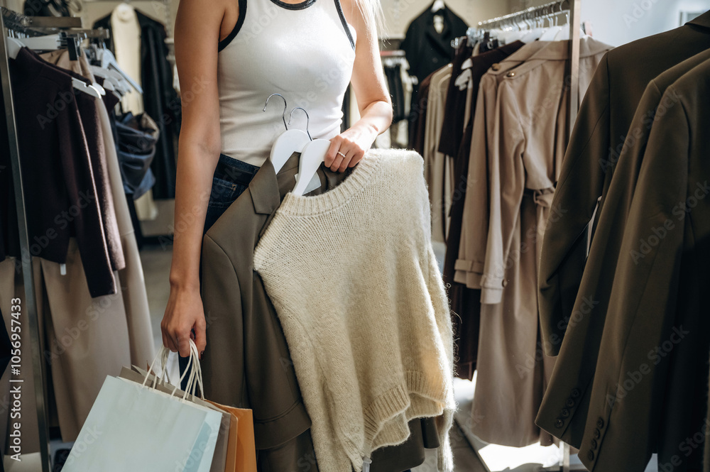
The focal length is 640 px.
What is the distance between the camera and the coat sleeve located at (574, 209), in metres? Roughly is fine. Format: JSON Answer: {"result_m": 1.2}
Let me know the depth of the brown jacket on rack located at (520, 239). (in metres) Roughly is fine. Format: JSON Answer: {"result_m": 1.8}
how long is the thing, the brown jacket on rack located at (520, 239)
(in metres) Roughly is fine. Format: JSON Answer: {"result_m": 1.1}
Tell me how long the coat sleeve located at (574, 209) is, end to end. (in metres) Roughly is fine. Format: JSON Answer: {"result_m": 0.5}
